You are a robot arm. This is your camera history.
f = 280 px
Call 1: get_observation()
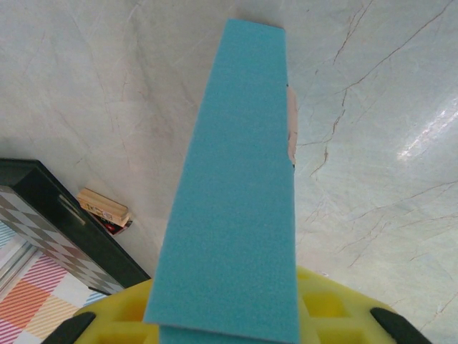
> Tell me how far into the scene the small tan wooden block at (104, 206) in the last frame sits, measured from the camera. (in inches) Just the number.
13.2
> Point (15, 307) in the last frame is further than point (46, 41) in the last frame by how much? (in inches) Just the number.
19.3
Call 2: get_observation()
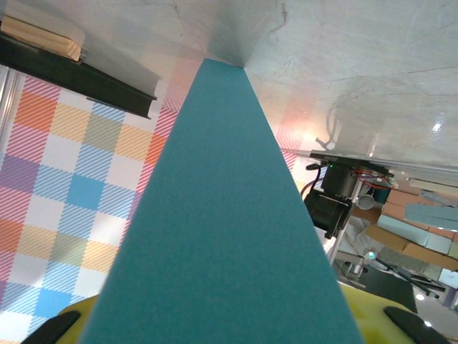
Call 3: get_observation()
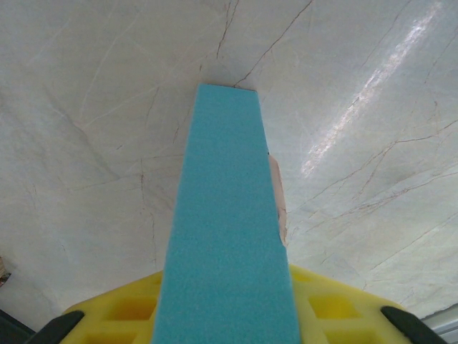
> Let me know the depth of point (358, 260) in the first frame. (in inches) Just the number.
9.6
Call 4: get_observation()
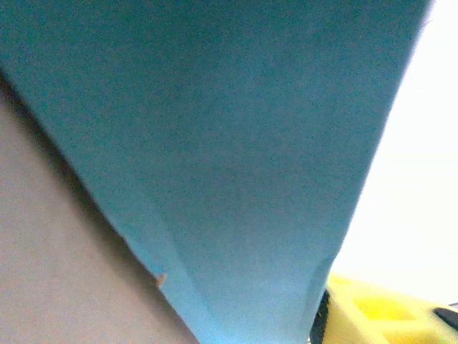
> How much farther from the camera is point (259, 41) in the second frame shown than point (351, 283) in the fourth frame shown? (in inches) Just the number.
2.4
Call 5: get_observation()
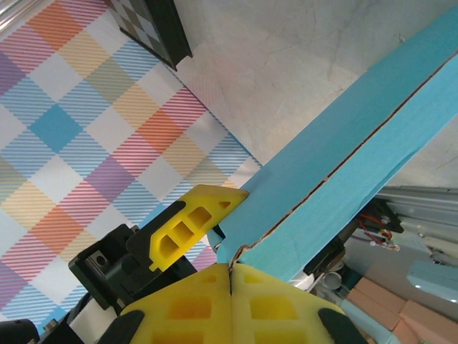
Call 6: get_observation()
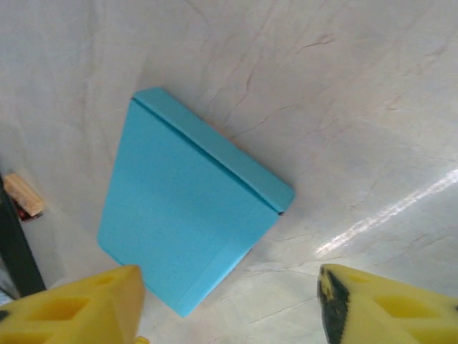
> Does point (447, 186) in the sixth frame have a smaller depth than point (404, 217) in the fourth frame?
Yes
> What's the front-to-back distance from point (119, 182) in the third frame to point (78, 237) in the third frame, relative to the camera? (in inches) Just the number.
1.9
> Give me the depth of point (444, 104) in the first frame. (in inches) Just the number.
5.1
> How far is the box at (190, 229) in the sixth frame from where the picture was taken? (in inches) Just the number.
8.7
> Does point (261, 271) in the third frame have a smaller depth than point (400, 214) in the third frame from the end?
Yes
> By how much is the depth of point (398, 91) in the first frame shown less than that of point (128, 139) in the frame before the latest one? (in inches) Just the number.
23.0
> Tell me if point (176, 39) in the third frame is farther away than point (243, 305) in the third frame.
Yes
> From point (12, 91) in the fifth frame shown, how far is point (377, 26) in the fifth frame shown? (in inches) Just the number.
29.9
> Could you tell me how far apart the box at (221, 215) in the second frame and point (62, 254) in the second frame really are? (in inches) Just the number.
35.4
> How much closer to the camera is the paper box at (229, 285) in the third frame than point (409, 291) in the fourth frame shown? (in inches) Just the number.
9.8
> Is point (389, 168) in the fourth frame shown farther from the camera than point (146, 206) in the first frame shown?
No
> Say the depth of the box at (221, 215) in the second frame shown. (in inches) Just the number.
2.6
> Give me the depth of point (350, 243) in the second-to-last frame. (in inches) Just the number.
26.5
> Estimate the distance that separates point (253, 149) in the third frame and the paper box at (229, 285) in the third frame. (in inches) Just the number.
1.9
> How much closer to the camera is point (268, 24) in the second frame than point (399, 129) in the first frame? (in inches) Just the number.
1.1
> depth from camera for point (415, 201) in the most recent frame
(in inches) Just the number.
6.5
